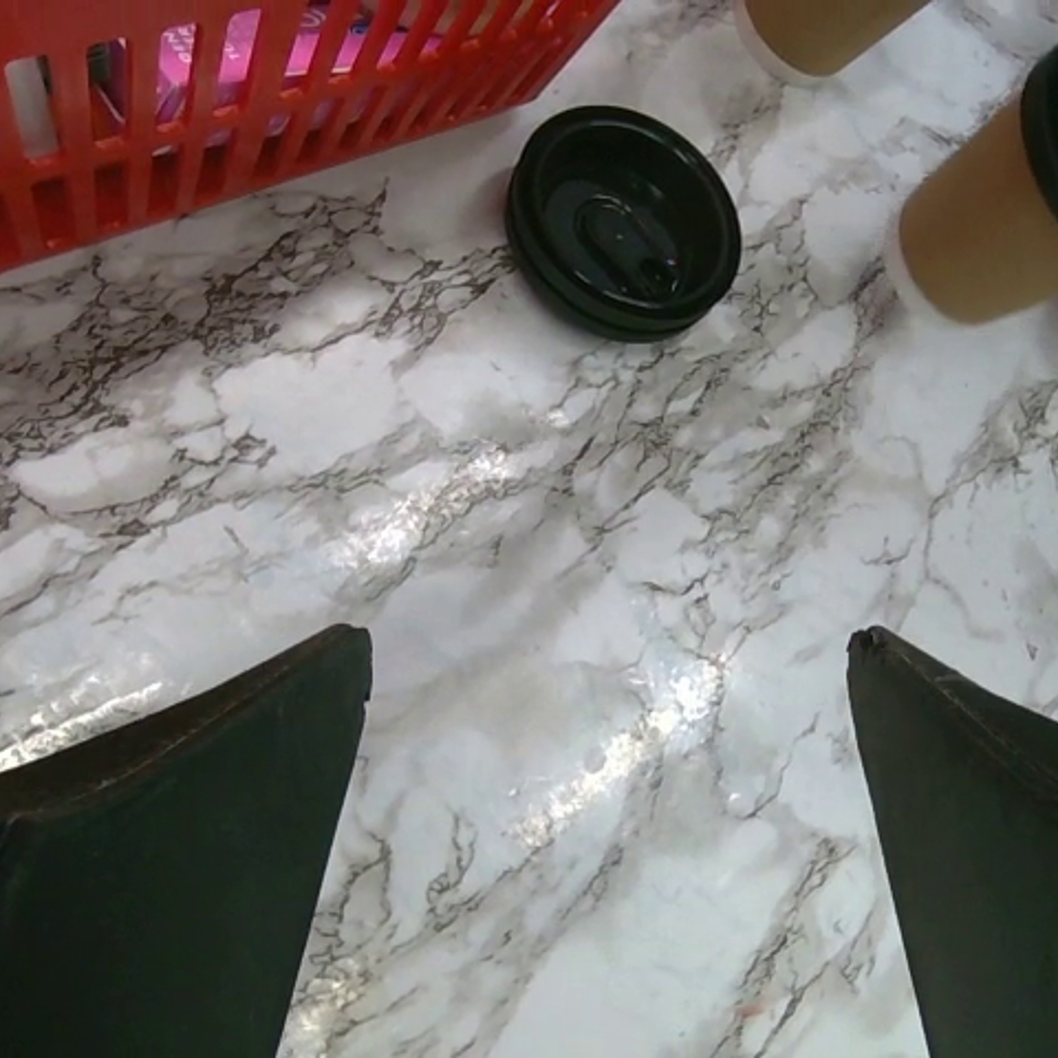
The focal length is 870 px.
The black lid @ column 620, row 219 — depth? Use inches.
Answer:
13.2 inches.
Grasp planning: width of the black lid @ column 620, row 219? Use inches.
Answer:
3.4 inches.
